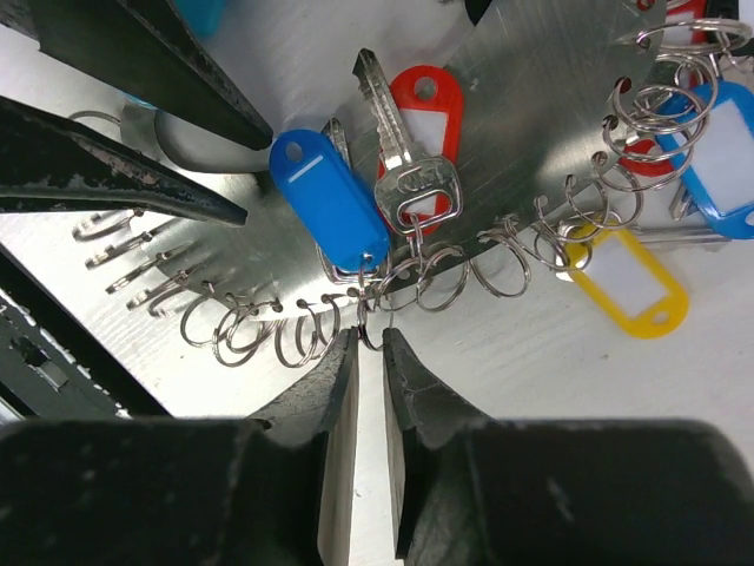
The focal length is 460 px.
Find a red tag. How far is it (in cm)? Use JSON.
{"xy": [428, 93], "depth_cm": 12.8}
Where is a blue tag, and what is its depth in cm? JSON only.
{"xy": [719, 179], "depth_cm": 13.0}
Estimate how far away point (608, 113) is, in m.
0.12
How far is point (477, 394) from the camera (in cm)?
17.2
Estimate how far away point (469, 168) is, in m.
0.14
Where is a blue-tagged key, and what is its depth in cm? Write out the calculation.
Location: (328, 197)
Edges: (284, 133), (376, 264)
Apparent size = √((376 − 284)² + (264 − 133)²) = 160 px
True size ≈ 4.8 cm
Depth = focal length × true size / apparent size = 460 × 4.8 / 160 = 13.8 cm
